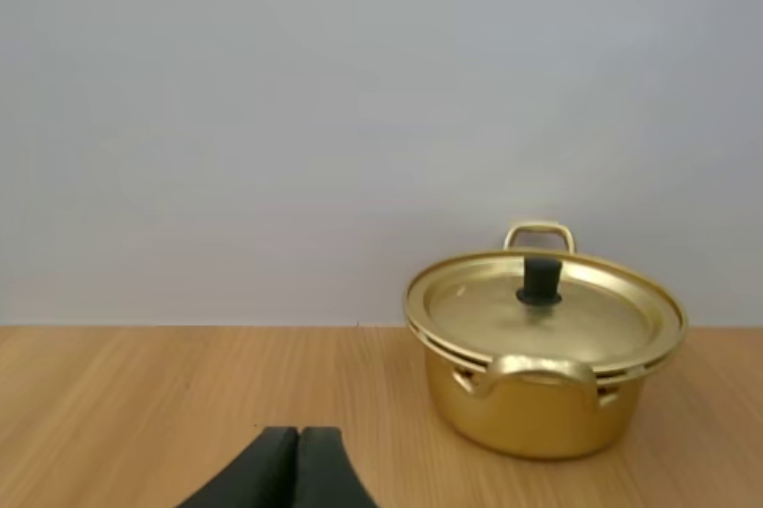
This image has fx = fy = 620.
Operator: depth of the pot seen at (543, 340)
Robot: 33.9 cm
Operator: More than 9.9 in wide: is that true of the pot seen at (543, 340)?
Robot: Nope
